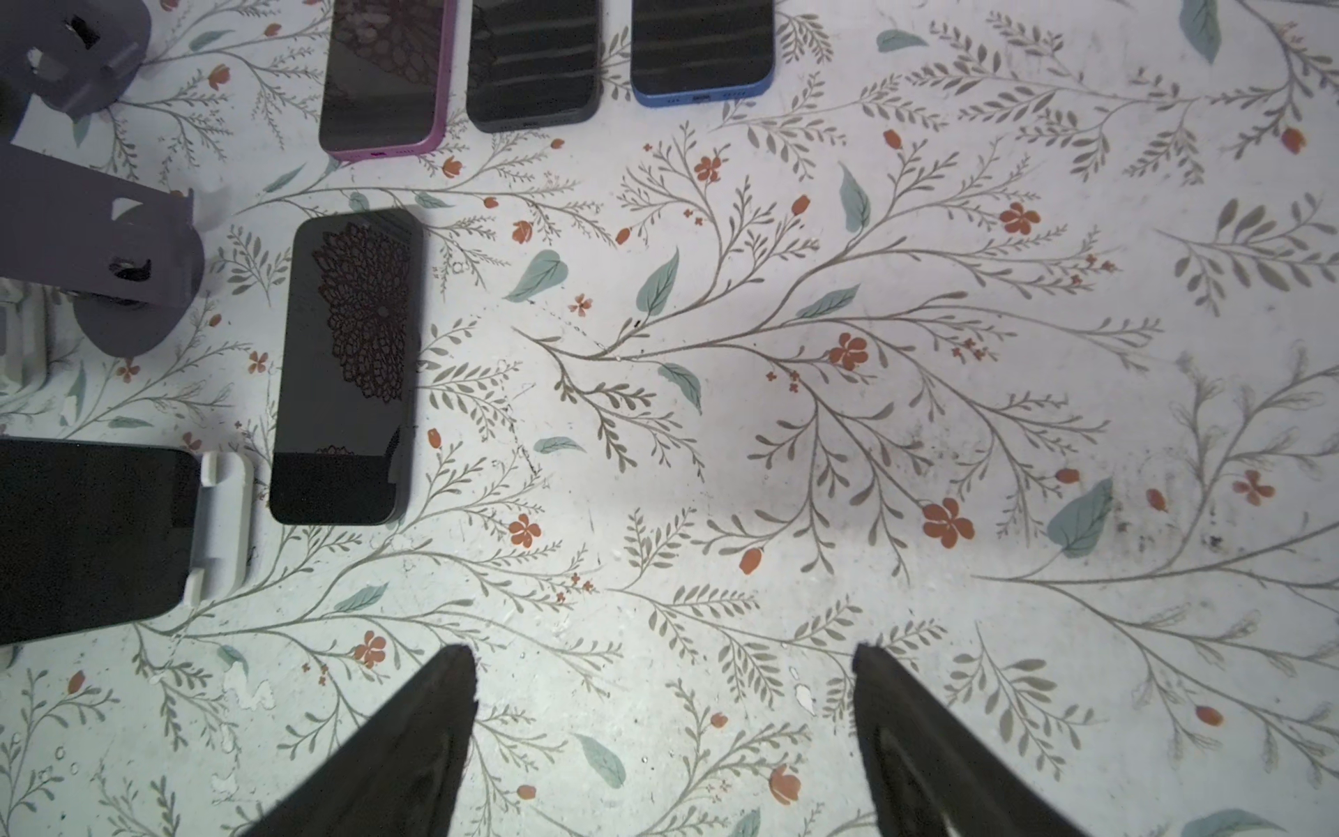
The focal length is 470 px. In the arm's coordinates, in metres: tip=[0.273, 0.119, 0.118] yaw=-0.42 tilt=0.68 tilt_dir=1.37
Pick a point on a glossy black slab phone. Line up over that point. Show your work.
Glossy black slab phone: pixel (123, 559)
Where the gripper would land: (703, 582)
Error right in the image ≈ -0.242 m
Error up in the image ≈ 0.009 m
Image right, in the arm's axes = (cos(yaw), sin(yaw)) = (cos(-0.42), sin(-0.42)) = (0.913, -0.408)
Image up, in the arm's axes = (-sin(yaw), cos(yaw)) = (0.408, 0.913)
Move = error right · image right + error up · image up = -0.242 · (0.913, -0.408) + 0.009 · (0.408, 0.913) = (-0.217, 0.107) m
Goal = tip + move = (0.273, 0.119) + (-0.217, 0.107) = (0.056, 0.226) m
Distance to move = √((-0.217)² + 0.107²) = 0.242 m
Lined up before the move (within 0.02 m)? 0.242 ≥ 0.02, so no
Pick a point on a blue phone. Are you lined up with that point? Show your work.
Blue phone: pixel (704, 44)
Where the gripper would land: (703, 582)
Error right in the image ≈ 0.006 m
Error up in the image ≈ 0.236 m
Image right, in the arm's axes = (cos(yaw), sin(yaw)) = (cos(-0.42), sin(-0.42)) = (0.913, -0.408)
Image up, in the arm's axes = (-sin(yaw), cos(yaw)) = (0.408, 0.913)
Move = error right · image right + error up · image up = 0.006 · (0.913, -0.408) + 0.236 · (0.408, 0.913) = (0.102, 0.213) m
Goal = tip + move = (0.273, 0.119) + (0.102, 0.213) = (0.375, 0.332) m
Distance to move = √(0.102² + 0.213²) = 0.236 m
Lined up (within 0.02 m)? 0.236 ≥ 0.02, so no
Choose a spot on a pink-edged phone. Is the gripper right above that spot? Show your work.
Pink-edged phone: pixel (392, 39)
Where the gripper would land: (703, 582)
Error right in the image ≈ -0.163 m
Error up in the image ≈ 0.265 m
Image right, in the arm's axes = (cos(yaw), sin(yaw)) = (cos(-0.42), sin(-0.42)) = (0.913, -0.408)
Image up, in the arm's axes = (-sin(yaw), cos(yaw)) = (0.408, 0.913)
Move = error right · image right + error up · image up = -0.163 · (0.913, -0.408) + 0.265 · (0.408, 0.913) = (-0.041, 0.308) m
Goal = tip + move = (0.273, 0.119) + (-0.041, 0.308) = (0.232, 0.427) m
Distance to move = √((-0.041)² + 0.308²) = 0.311 m
Lined up (within 0.02 m)? 0.311 ≥ 0.02, so no
